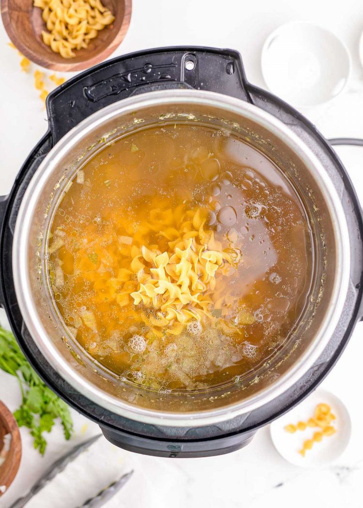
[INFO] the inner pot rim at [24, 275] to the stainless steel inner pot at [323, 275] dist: 221 mm
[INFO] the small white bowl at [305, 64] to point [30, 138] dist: 265 mm
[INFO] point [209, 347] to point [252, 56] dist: 276 mm
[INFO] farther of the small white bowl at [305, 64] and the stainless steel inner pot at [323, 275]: The small white bowl
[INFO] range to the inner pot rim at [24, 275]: 462 mm
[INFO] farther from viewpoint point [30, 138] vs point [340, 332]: Point [30, 138]
